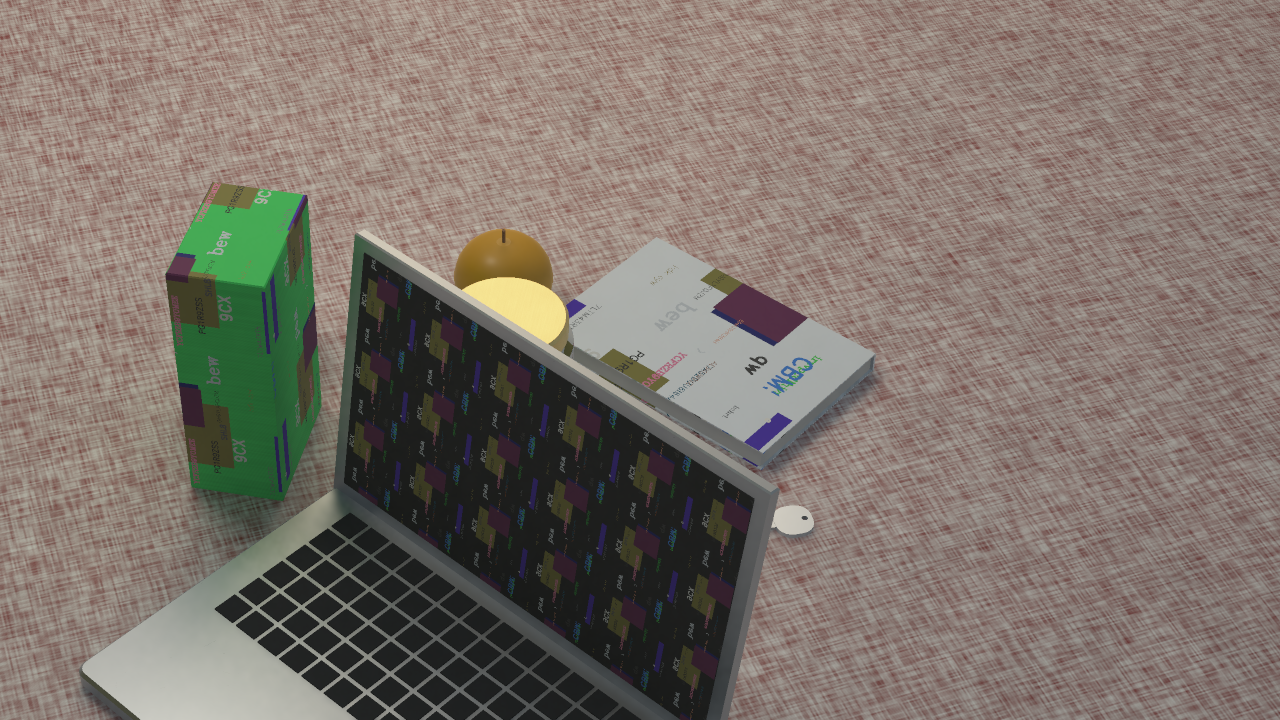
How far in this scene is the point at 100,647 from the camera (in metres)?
1.358

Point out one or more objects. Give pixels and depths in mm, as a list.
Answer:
- book [713,352]: 1556 mm

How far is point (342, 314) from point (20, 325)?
0.720 feet

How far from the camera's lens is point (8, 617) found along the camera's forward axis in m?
1.372

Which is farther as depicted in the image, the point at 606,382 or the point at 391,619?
the point at 391,619

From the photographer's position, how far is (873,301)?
1.628 meters

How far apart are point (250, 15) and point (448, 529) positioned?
646mm

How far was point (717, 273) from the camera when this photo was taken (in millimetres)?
1619

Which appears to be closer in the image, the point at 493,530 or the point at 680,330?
the point at 493,530

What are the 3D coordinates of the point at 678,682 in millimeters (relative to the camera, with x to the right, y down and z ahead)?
(22, 183, 1298)

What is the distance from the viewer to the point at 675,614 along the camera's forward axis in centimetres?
127.8

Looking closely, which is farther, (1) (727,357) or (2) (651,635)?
(1) (727,357)

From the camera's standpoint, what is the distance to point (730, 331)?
5.159 ft

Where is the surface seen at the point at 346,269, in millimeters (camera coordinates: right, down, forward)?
(-209, -65, 1629)

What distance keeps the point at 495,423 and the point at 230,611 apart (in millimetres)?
203

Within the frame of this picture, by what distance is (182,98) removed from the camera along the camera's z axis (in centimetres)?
177.6

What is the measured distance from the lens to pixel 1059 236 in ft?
5.555

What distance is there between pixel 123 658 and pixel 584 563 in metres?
0.277
